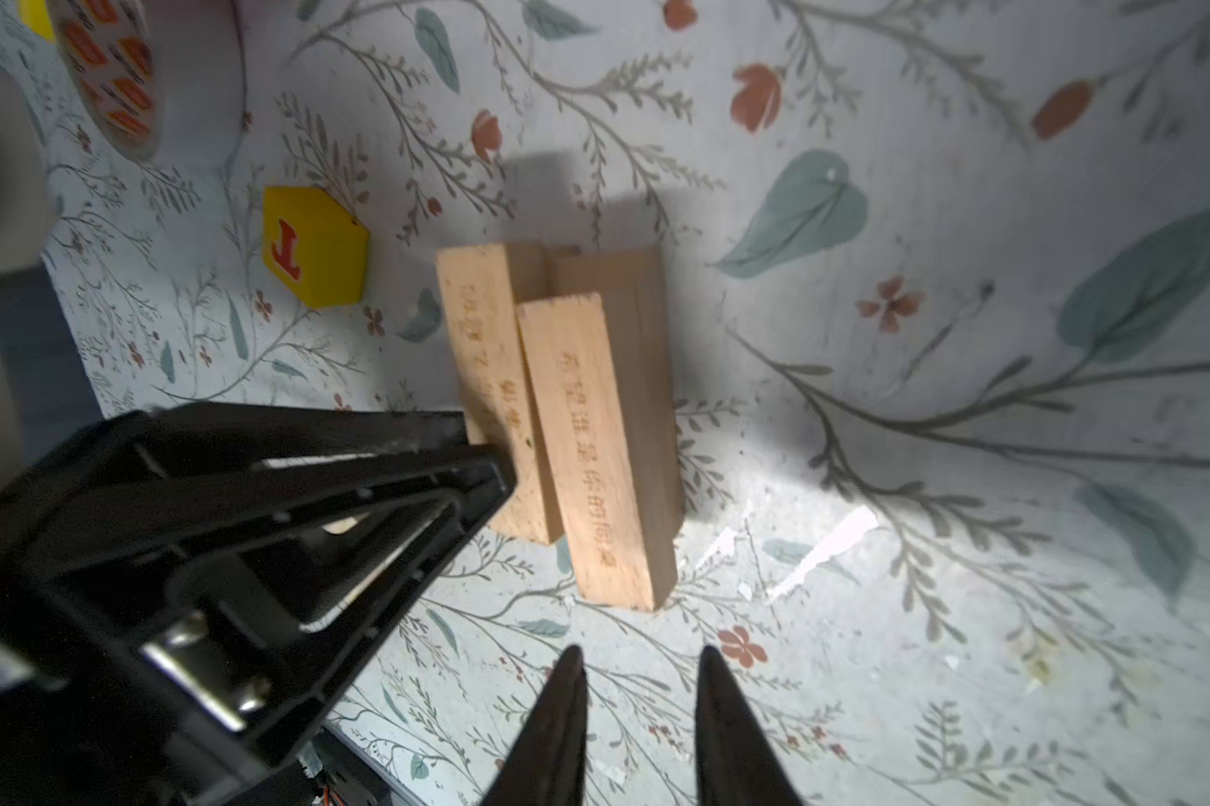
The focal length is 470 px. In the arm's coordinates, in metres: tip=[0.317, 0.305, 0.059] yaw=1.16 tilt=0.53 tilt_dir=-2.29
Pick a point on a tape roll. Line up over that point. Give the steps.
Tape roll: at (108, 32)
Spot straight below the gripper: (720, 541)
Gap right in the image ~ -0.273 m
Gap up in the image ~ 0.158 m
Image right, in the arm's axes = (cos(yaw), sin(yaw)) = (cos(1.16), sin(1.16)) = (0.399, 0.917)
Image up, in the arm's axes = (-sin(yaw), cos(yaw)) = (-0.917, 0.399)
Move = gap right * image right + gap up * image up = -0.273 * (0.399, 0.917) + 0.158 * (-0.917, 0.399) = (-0.254, -0.187) m
New position = tip + move = (0.317, 0.305) + (-0.254, -0.187) = (0.063, 0.118) m
Distance to move = sqrt((-0.254)**2 + (-0.187)**2) = 0.315 m
Already lined up (within 0.02 m)? 0.315 >= 0.02, so no
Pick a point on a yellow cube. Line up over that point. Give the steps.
Yellow cube: at (316, 240)
Spot straight below the gripper: (720, 541)
Gap right in the image ~ -0.138 m
Gap up in the image ~ 0.078 m
Image right, in the arm's axes = (cos(yaw), sin(yaw)) = (cos(1.16), sin(1.16)) = (0.399, 0.917)
Image up, in the arm's axes = (-sin(yaw), cos(yaw)) = (-0.917, 0.399)
Move = gap right * image right + gap up * image up = -0.138 * (0.399, 0.917) + 0.078 * (-0.917, 0.399) = (-0.127, -0.095) m
New position = tip + move = (0.317, 0.305) + (-0.127, -0.095) = (0.190, 0.210) m
Distance to move = sqrt((-0.127)**2 + (-0.095)**2) = 0.159 m
Already lined up (within 0.02 m)? 0.159 >= 0.02, so no
